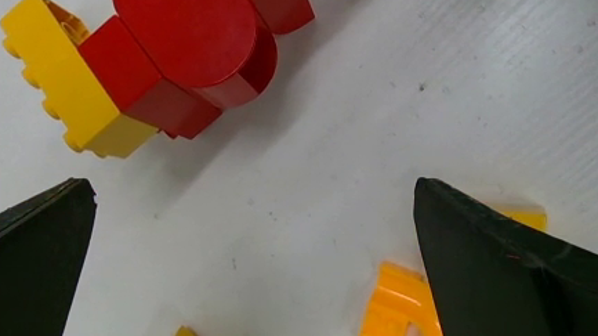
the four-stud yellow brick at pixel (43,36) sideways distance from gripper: 3 inches left.
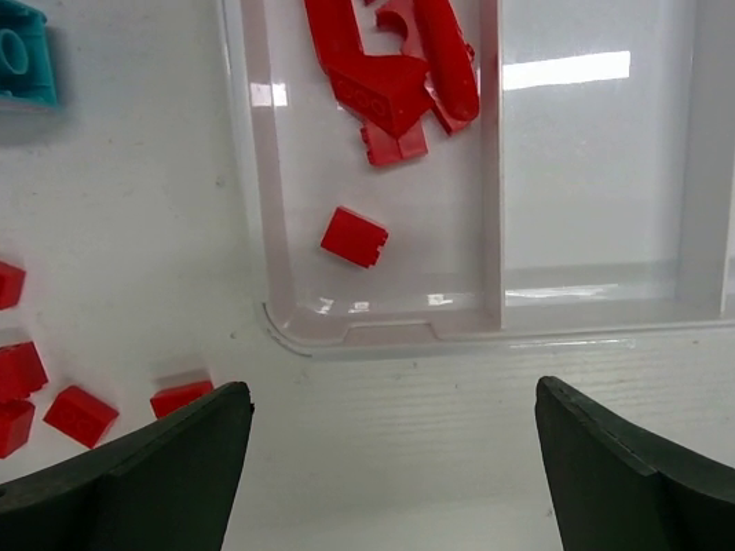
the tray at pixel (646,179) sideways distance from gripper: 4 inches right.
